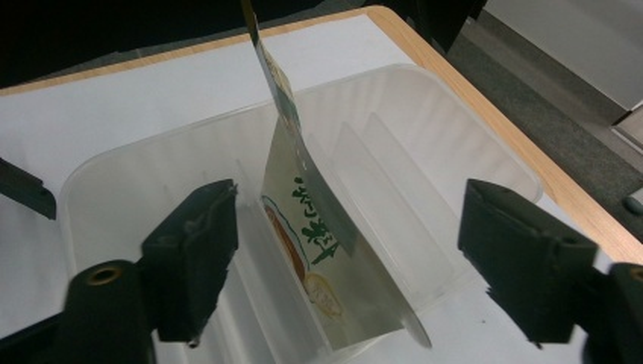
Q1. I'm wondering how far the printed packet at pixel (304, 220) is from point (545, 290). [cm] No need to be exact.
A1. 12 cm

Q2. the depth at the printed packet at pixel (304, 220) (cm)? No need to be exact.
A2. 18 cm

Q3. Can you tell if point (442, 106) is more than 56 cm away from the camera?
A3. No

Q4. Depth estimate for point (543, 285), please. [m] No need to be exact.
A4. 0.07 m

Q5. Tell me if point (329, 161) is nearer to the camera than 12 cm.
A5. No

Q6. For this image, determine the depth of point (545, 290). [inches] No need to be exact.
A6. 3 in

